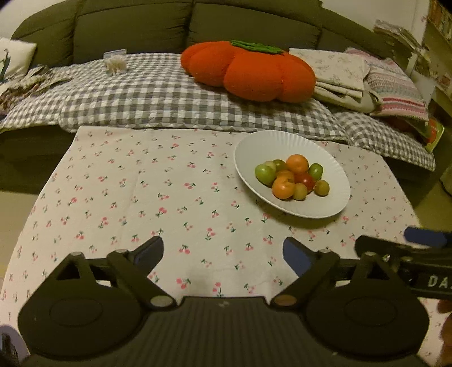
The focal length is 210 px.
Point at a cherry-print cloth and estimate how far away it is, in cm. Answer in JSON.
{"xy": [121, 187], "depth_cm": 31.2}
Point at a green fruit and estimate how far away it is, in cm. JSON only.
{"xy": [265, 175], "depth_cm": 31.9}
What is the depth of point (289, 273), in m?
0.252
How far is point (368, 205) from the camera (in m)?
0.357
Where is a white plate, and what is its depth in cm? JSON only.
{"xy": [259, 147], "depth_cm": 38.4}
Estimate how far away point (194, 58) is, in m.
0.419
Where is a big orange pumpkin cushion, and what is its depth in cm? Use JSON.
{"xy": [253, 75], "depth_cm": 39.4}
